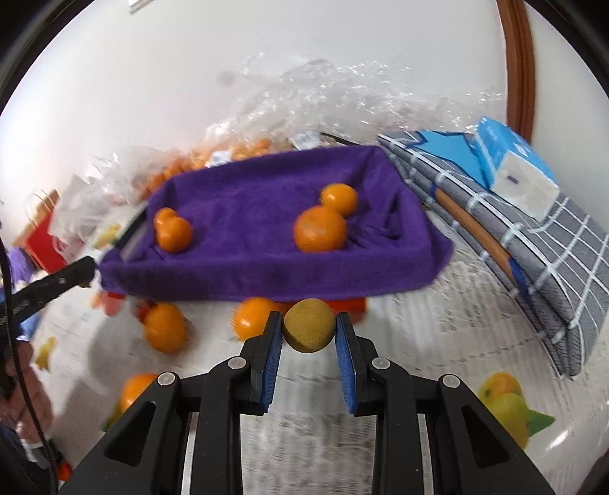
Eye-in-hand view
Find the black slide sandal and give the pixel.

Can't see any black slide sandal.

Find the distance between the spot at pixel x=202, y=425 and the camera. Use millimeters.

47

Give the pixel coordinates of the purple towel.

x=266, y=213

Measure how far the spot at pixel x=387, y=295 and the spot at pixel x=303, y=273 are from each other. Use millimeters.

63

